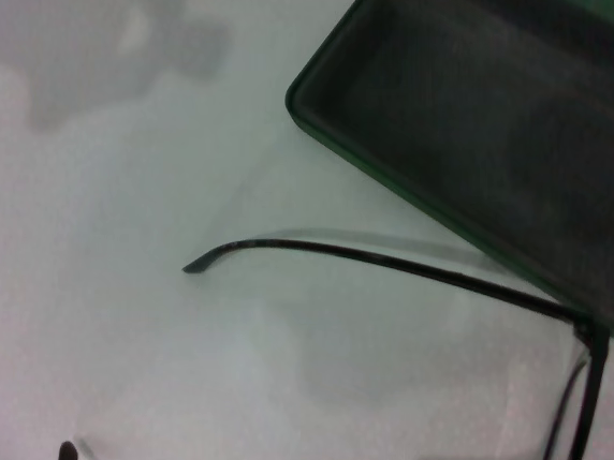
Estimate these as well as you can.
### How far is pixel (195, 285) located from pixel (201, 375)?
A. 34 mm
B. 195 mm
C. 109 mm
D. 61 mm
A.

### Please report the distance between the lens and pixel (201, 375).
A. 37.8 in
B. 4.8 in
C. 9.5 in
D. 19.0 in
C.

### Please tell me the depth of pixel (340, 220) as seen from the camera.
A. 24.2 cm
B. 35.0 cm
A.

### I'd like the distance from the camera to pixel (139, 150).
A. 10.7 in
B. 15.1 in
A.

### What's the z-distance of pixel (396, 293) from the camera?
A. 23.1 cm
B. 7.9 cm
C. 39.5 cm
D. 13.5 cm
A.

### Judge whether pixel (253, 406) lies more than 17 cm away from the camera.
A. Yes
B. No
A.

